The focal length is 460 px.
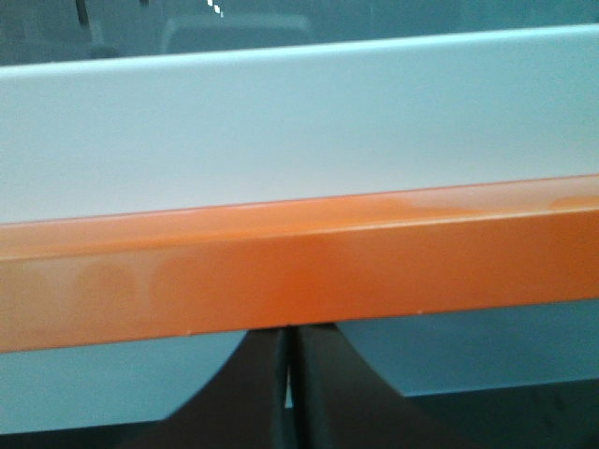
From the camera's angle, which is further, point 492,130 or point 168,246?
point 492,130

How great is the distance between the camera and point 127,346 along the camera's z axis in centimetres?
14.0

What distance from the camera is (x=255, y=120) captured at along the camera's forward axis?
122 millimetres

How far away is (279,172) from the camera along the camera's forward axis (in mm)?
125

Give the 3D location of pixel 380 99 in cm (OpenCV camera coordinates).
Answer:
(2.5, -2.8, 12.3)

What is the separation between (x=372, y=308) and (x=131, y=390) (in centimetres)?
8.8

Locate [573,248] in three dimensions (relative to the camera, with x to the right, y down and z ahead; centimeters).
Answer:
(6.4, 1.0, 10.3)

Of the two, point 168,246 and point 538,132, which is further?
point 538,132

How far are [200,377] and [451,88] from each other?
11.3cm

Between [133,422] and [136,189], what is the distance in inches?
3.04

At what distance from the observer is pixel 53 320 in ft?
0.33

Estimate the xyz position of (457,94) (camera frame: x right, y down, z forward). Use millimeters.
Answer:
(46, -30, 124)

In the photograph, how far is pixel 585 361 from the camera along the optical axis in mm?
152

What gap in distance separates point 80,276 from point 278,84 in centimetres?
6.7

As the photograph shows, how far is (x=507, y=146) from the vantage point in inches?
5.03

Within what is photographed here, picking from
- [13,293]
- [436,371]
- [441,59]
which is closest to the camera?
[13,293]

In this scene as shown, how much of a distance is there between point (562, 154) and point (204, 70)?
3.99 inches

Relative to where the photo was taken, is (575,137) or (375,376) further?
(575,137)

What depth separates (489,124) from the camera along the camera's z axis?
0.13 metres

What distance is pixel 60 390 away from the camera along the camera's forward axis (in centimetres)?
14.4

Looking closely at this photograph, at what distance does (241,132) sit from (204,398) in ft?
0.24

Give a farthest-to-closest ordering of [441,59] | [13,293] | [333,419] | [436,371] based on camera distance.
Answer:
[436,371]
[441,59]
[13,293]
[333,419]

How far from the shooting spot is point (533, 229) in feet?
0.33
